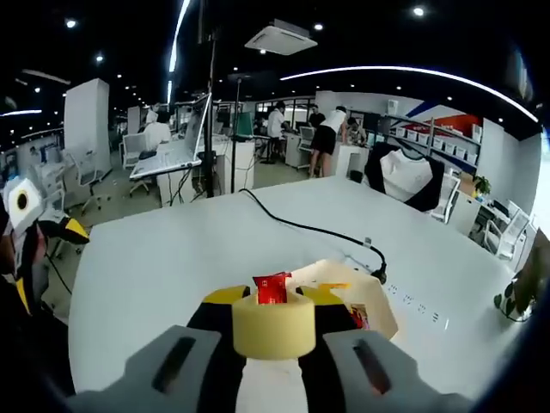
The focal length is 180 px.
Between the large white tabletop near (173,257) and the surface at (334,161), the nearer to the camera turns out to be the large white tabletop near (173,257).
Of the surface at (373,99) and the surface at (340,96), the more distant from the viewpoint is the surface at (340,96).
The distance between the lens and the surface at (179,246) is 0.36m.
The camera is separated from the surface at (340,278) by 0.28m.
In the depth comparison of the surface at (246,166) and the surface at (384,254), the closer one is the surface at (384,254).
